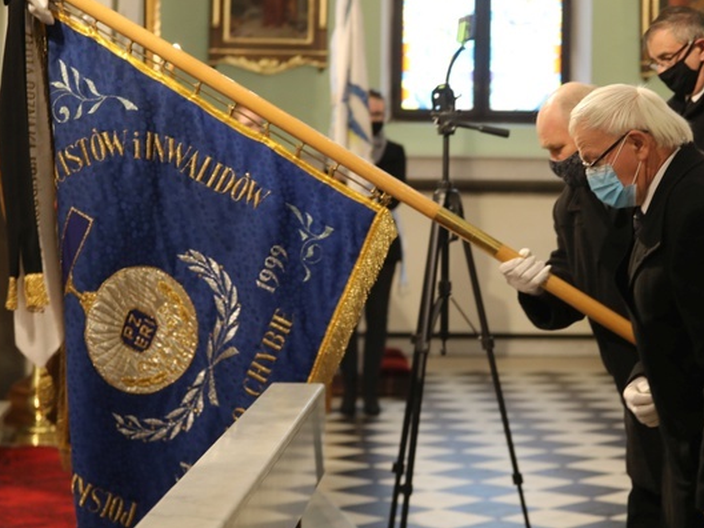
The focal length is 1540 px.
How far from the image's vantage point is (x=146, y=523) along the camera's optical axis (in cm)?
233

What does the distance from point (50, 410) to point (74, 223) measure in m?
2.62

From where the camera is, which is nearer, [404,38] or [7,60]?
[7,60]

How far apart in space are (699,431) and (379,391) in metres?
7.63

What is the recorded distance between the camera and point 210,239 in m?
4.73

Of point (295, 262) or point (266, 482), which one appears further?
point (295, 262)

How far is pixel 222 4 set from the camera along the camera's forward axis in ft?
42.3

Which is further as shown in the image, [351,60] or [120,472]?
[351,60]

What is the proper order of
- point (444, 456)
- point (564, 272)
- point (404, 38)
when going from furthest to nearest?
point (404, 38) → point (444, 456) → point (564, 272)

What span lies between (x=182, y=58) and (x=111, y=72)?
284mm

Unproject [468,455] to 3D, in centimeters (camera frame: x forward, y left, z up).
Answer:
(868, -66, -108)

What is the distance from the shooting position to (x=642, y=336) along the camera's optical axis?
334 cm

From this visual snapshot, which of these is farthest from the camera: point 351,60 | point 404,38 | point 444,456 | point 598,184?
point 404,38

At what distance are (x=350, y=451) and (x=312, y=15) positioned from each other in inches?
207

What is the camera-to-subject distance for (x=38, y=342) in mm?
4951

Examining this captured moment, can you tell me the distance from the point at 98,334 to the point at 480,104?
30.3 feet

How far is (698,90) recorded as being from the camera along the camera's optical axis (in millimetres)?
4838

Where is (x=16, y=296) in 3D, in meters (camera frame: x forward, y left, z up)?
(4.82, 1.04, -0.10)

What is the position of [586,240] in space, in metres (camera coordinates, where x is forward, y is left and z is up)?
(4.40, -0.67, 0.07)

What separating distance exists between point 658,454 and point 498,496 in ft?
11.8

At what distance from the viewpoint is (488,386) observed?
1146 cm

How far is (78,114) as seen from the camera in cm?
473

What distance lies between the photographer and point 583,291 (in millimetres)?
4484
